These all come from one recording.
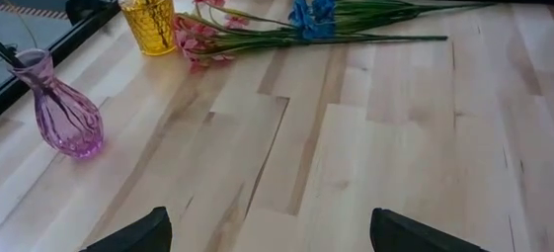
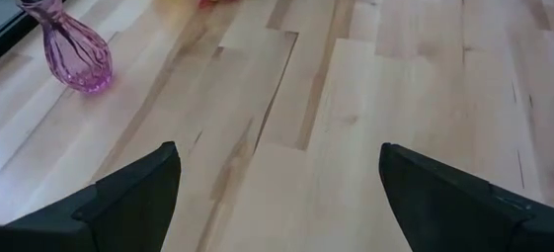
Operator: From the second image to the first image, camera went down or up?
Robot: up
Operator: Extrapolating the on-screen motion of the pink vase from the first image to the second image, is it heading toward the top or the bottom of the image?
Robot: the top
